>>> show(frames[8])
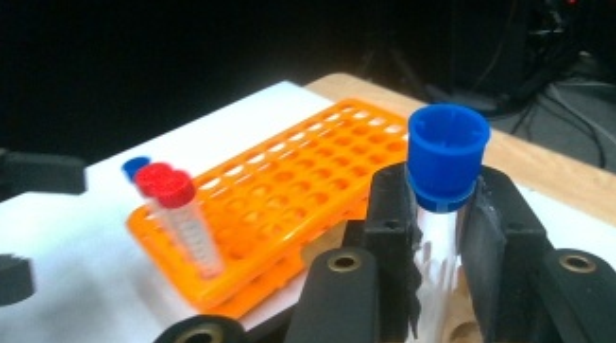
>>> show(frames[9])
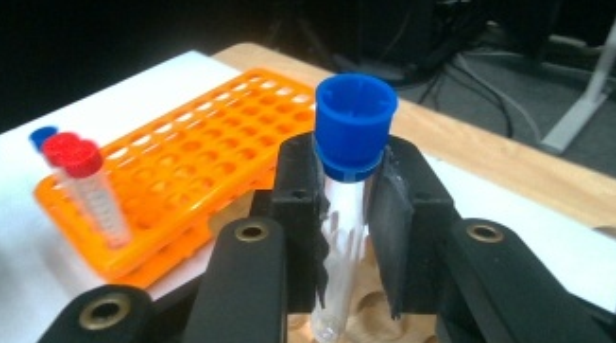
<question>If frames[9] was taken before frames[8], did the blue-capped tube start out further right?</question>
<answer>no</answer>
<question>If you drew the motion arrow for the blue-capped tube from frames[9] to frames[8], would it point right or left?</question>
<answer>right</answer>
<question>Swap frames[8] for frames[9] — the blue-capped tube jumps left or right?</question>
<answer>left</answer>
